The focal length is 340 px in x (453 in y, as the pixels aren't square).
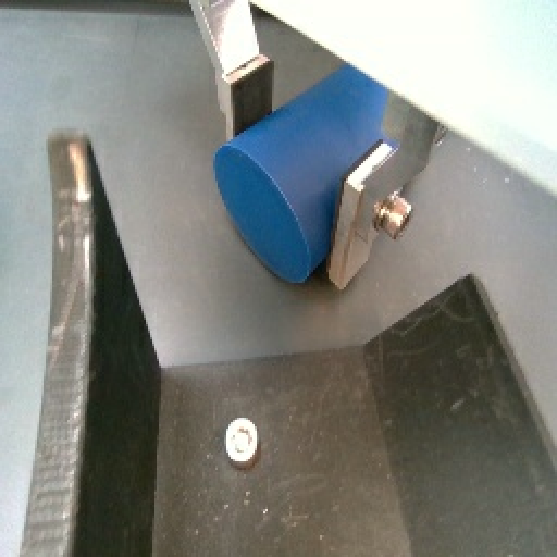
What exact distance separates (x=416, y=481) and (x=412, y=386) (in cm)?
2.1

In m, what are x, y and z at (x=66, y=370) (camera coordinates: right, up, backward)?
(-0.033, -0.011, -0.054)

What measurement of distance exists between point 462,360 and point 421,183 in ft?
0.328

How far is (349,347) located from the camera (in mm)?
122

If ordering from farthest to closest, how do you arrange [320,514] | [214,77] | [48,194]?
[214,77]
[48,194]
[320,514]

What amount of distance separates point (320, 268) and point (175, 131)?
0.318 ft

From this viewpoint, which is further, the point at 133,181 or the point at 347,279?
the point at 133,181

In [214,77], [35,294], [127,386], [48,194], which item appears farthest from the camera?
[214,77]

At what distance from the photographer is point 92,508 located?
0.053m

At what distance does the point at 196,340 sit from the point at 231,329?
0.013 metres

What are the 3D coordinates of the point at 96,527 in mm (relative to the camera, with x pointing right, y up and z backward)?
(-28, -30, -55)

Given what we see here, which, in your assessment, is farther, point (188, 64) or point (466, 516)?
point (188, 64)

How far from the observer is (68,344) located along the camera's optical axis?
5.5 cm

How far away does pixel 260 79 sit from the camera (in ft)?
0.466

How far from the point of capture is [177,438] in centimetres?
10.2

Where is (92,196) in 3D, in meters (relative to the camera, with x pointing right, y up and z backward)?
(-0.032, 0.011, -0.059)

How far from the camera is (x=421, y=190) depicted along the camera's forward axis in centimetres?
17.4

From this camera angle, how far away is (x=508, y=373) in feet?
0.289

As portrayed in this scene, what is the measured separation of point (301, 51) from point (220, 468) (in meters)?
0.207

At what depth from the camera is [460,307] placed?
100mm

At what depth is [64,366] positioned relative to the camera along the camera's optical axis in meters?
0.054

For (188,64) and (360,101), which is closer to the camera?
(360,101)

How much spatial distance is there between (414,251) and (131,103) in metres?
0.160
